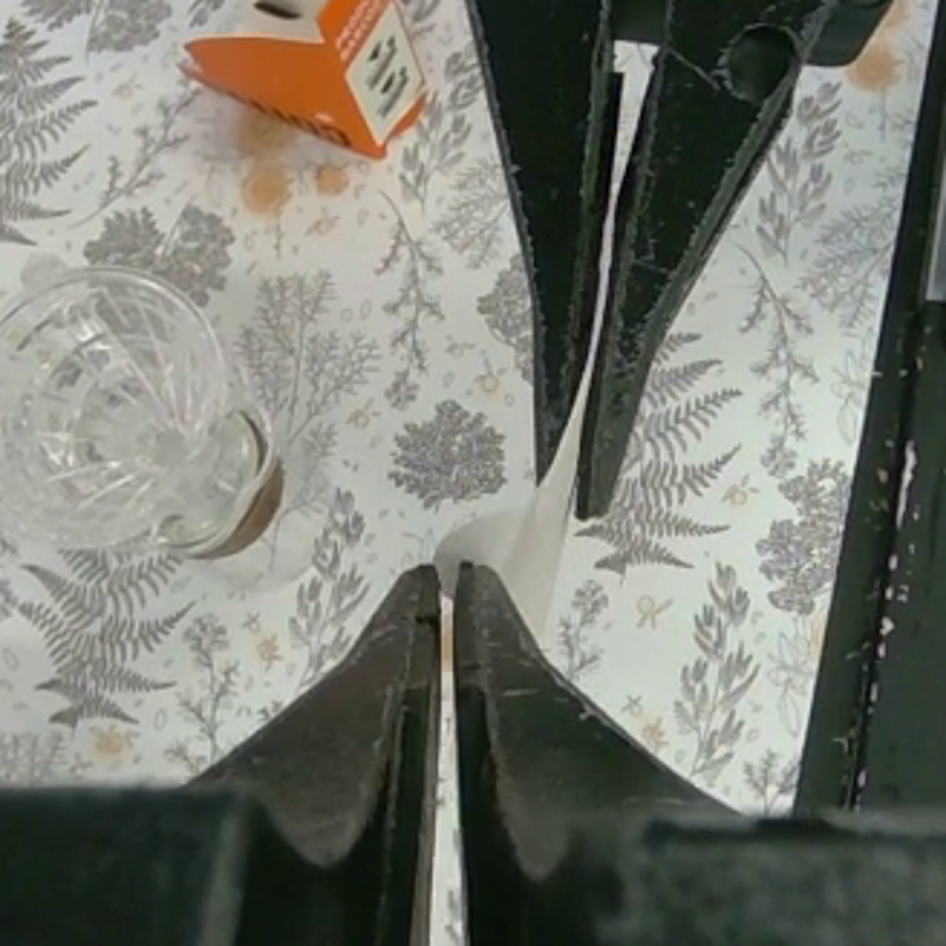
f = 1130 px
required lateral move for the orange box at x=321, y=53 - left
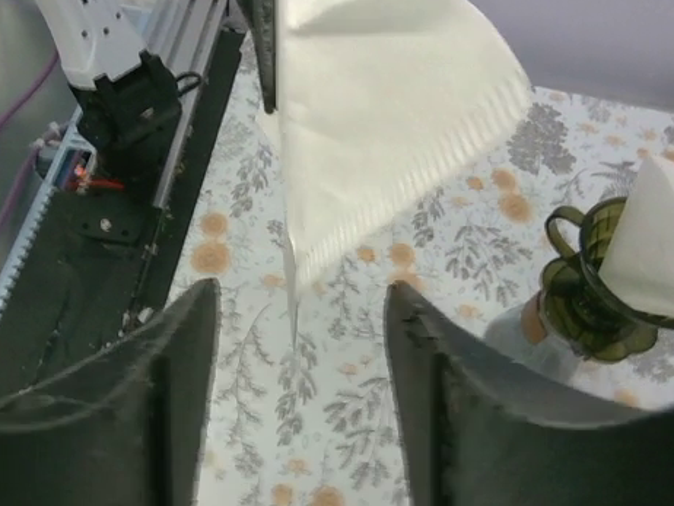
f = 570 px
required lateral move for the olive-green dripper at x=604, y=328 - right
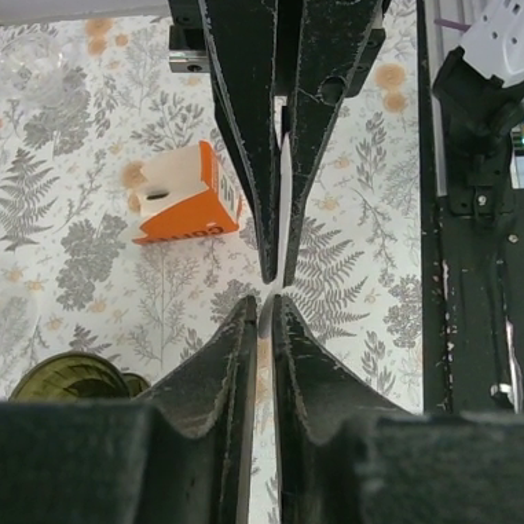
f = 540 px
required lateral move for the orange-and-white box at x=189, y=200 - left
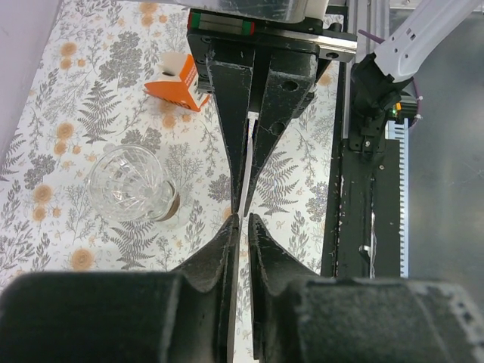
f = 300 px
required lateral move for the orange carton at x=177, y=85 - left
